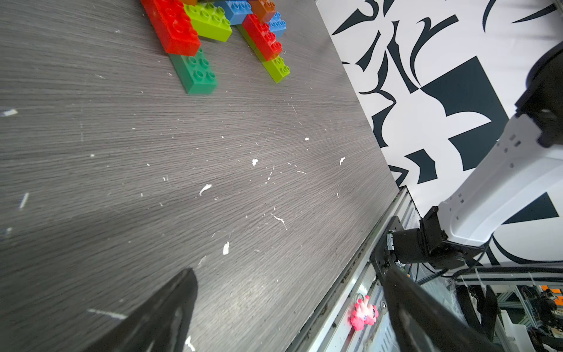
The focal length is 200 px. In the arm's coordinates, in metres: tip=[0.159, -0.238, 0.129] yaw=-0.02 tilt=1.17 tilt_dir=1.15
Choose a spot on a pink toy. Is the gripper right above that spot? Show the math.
Pink toy: pixel (362, 313)
Spot straight below the gripper: (195, 287)
Error right in the image ≈ 0.244 m
Error up in the image ≈ -0.027 m
Image right, in the arm's axes = (cos(yaw), sin(yaw)) = (cos(-0.02), sin(-0.02)) = (1.000, -0.020)
Image up, in the arm's axes = (-sin(yaw), cos(yaw)) = (0.020, 1.000)
Move = error right × image right + error up × image up = 0.244 × (1.000, -0.020) + (-0.027) × (0.020, 1.000) = (0.243, -0.032) m
Goal = tip + move = (0.159, -0.238) + (0.243, -0.032) = (0.402, -0.270) m
Distance to move = √(0.243² + (-0.032)²) = 0.245 m
Lined up (within 0.02 m)? 0.245 ≥ 0.02, so no
